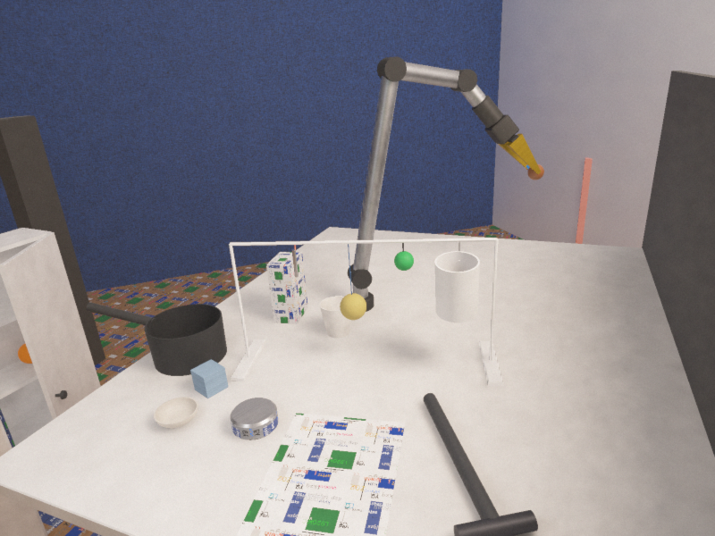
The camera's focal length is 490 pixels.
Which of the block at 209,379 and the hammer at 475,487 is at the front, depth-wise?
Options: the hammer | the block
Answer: the hammer
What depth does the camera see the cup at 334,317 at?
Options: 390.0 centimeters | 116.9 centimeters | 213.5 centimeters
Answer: 116.9 centimeters
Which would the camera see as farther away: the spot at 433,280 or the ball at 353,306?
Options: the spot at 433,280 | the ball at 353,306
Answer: the spot at 433,280
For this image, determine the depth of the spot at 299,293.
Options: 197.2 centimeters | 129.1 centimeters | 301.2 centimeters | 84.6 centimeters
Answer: 129.1 centimeters
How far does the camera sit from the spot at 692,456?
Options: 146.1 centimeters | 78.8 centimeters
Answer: 78.8 centimeters
